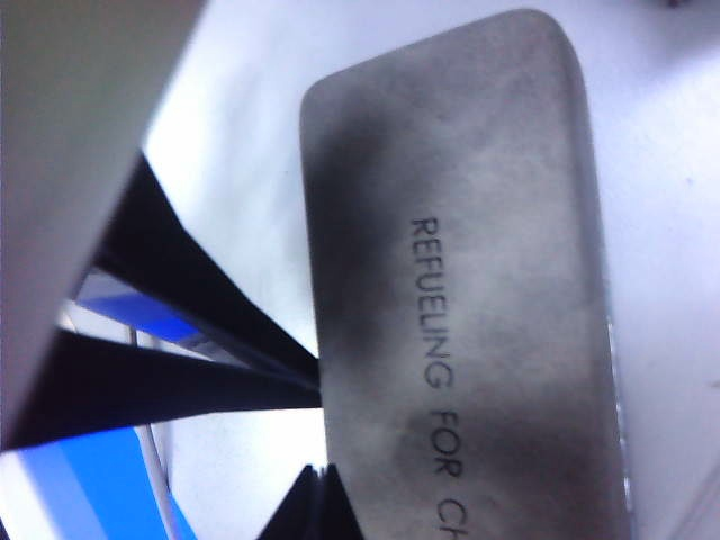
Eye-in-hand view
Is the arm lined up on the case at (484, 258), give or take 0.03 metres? Nope.
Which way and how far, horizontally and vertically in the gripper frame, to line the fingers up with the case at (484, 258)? Right: 3.2 centimetres / up: 3.0 centimetres.
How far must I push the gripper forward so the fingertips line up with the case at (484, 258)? 2.7 centimetres.
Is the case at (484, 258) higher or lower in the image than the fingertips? Higher.
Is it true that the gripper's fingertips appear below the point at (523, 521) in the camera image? Nope.
